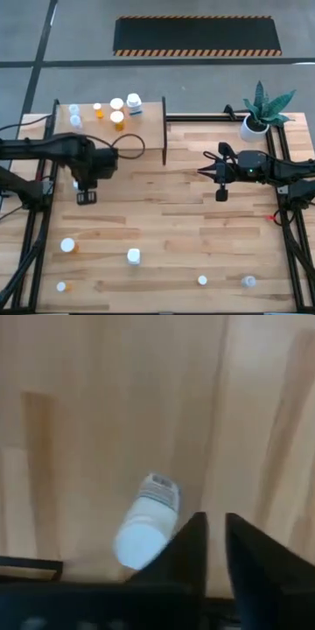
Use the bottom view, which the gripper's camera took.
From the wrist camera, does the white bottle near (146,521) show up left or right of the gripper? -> My answer: left.
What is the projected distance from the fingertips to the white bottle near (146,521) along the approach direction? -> Roughly 3.1 in ahead of the tips.
